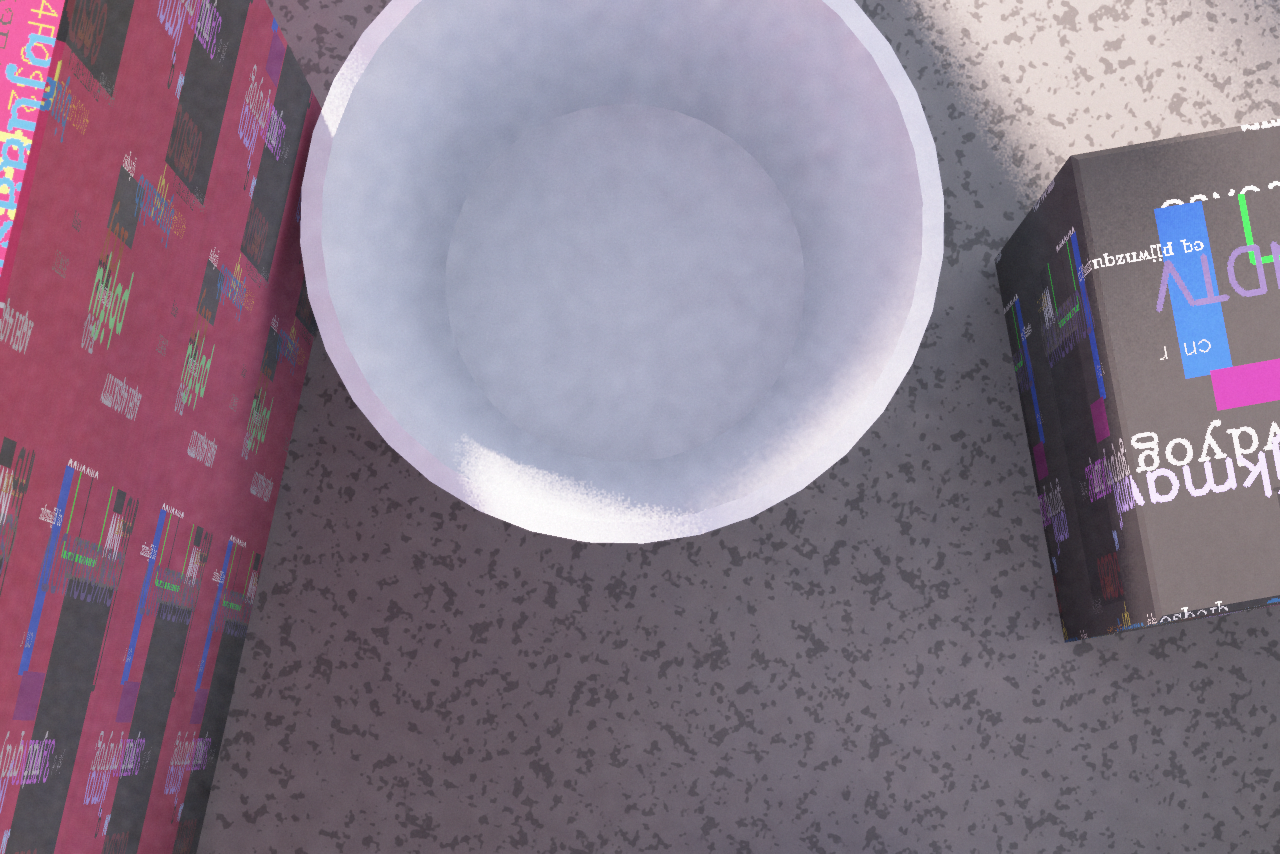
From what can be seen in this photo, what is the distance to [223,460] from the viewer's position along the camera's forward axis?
1.898ft

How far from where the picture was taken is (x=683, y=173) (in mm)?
665

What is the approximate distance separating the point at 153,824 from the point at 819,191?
144mm

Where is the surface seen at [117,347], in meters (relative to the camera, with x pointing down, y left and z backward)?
(-0.009, 0.057, -0.455)

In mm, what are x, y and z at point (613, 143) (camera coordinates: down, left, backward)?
(-45, 4, -665)

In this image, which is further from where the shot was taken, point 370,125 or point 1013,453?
point 1013,453

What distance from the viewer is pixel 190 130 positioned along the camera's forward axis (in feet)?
1.557

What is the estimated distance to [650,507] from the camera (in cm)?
59.7

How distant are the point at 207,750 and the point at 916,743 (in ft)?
0.370

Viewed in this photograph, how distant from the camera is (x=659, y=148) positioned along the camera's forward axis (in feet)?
2.182

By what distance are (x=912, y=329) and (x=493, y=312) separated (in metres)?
0.101

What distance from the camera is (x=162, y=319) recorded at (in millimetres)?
486

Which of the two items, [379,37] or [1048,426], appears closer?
[379,37]

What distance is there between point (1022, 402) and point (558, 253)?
78mm

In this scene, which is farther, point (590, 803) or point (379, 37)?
point (590, 803)

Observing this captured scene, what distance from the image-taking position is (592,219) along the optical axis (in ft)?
2.179

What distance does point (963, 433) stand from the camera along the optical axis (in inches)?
26.21
